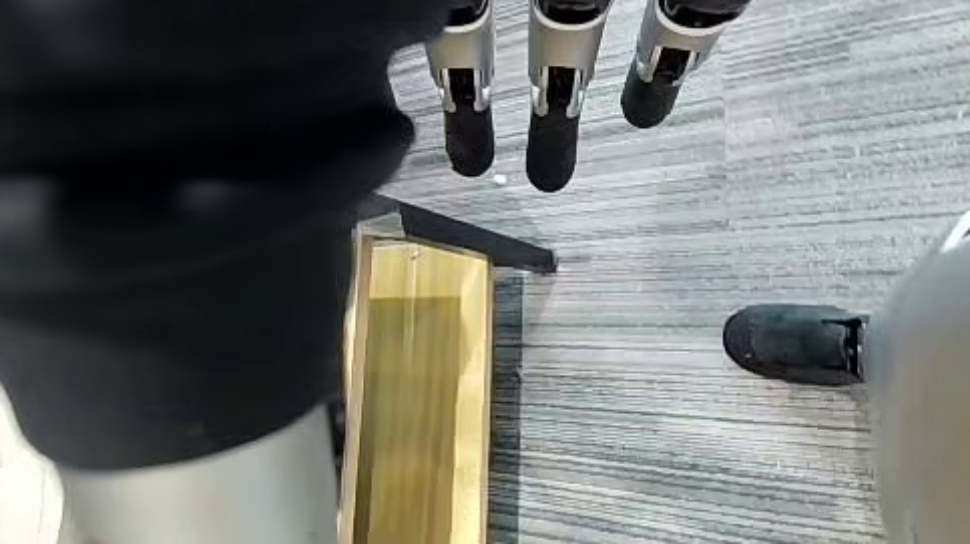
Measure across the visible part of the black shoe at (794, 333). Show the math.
True size ≈ 6.3 cm
Opposite edges: (791, 381), (796, 305)
Size in pixels = √((796 − 791)² + (381 − 305)²) = 76 px
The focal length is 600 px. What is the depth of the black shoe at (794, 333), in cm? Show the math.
Depth = focal length × true size ÷ size in pixels = 600 × 6.3 ÷ 76 = 49.7 cm
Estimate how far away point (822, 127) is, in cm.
53.8
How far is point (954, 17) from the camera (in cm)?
50.3
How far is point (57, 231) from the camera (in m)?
0.043
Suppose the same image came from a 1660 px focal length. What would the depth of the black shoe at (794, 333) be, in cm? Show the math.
Depth = focal length × true size ÷ size in pixels = 1660 × 6.3 ÷ 76 = 137.6 cm
